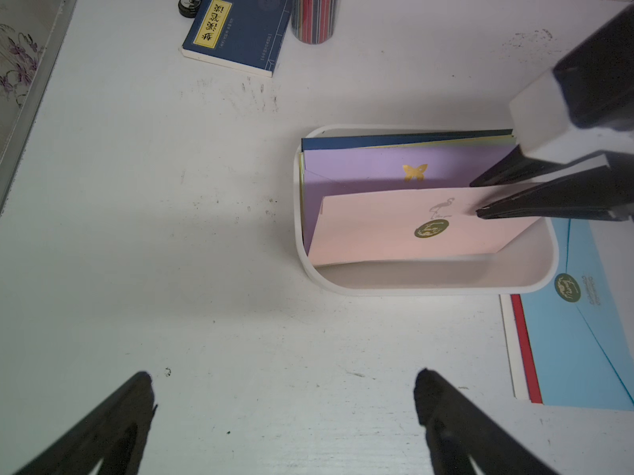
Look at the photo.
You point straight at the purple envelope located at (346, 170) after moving 5 cm right and 3 cm up.
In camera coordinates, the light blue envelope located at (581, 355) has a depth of 28 cm.
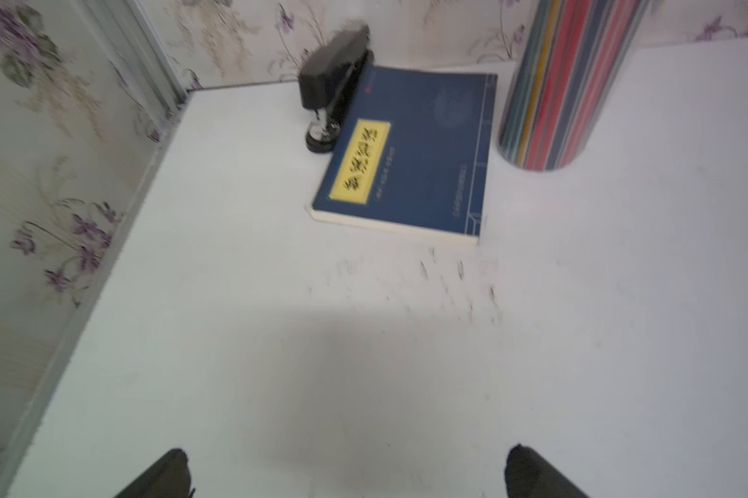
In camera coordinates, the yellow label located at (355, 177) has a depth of 26 cm.
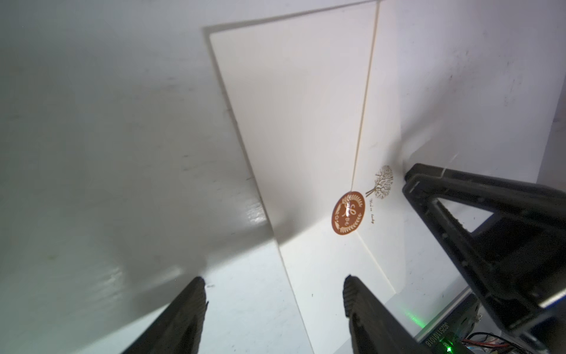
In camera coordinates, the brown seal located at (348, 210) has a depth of 13 cm.
